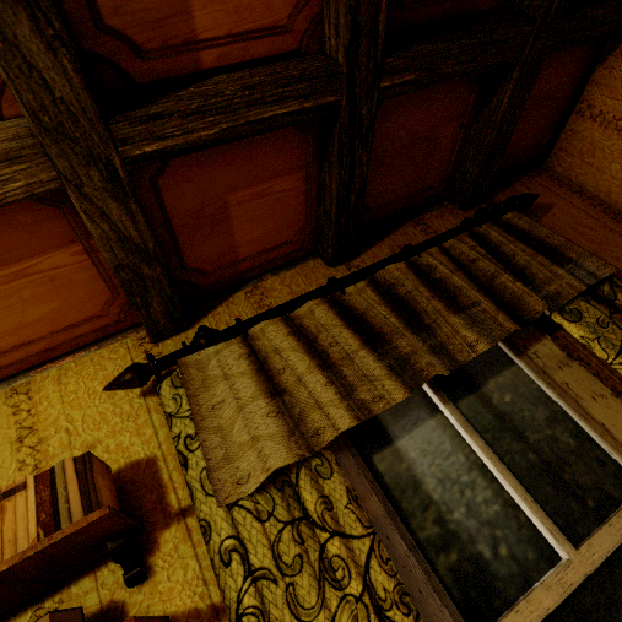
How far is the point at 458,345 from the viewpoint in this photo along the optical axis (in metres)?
1.38

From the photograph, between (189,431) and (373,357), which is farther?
(373,357)

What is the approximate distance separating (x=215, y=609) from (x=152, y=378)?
77 cm

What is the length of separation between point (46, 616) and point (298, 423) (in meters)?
0.72

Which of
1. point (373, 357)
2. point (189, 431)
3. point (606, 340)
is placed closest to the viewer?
point (189, 431)

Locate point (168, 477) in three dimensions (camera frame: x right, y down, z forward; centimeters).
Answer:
(-46, 54, 131)

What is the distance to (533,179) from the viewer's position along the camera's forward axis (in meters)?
2.30

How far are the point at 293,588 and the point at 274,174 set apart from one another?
1.29 meters

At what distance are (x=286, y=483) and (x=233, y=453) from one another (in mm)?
175

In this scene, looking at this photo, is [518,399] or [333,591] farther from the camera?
[518,399]

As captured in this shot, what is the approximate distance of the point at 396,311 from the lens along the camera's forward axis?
1472 mm

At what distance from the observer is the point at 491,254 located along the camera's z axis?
5.41ft

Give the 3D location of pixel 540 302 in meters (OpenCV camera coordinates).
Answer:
(0.83, -0.03, 1.42)

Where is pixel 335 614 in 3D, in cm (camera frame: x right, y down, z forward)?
(6, 73, 98)

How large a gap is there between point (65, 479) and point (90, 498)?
10cm

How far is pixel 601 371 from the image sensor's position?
1.55 meters

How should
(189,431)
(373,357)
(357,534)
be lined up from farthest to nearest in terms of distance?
(373,357) → (189,431) → (357,534)

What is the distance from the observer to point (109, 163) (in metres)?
1.01

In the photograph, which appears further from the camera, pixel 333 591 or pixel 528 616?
pixel 528 616

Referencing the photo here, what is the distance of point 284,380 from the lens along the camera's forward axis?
1285mm

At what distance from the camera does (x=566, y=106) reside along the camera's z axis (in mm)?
2127

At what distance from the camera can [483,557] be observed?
124 cm

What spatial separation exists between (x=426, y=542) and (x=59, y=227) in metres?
1.49
